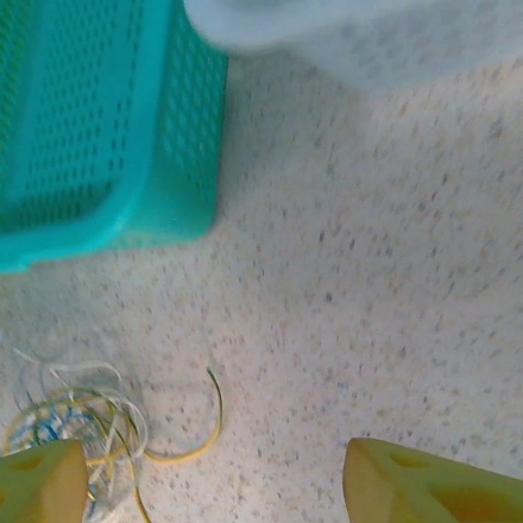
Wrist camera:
Swinging the camera left or right: which one points it more at the teal basket at [30, 131]?

left

In a per-half count of items, which half's total, left or right, does the white basket at [380, 44] add to?

right

